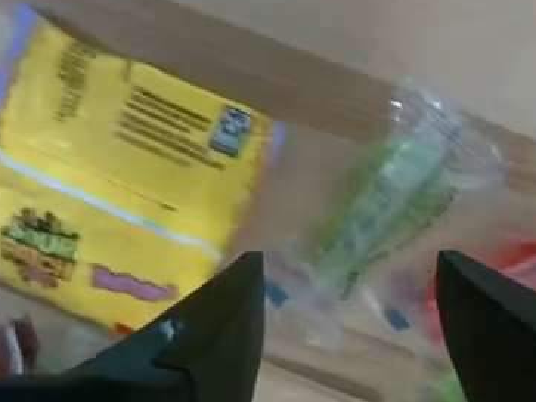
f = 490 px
- How should I move — left/right, up/down — so the gripper aims at the yellow packet at x=102, y=213 in inches? Just the number. Use signs: + is left and down.
= (2.8, -0.2)
- How far must I push the gripper forward so the fingertips line up with the yellow packet at x=102, y=213 in inches? Just the number.
= 1.1
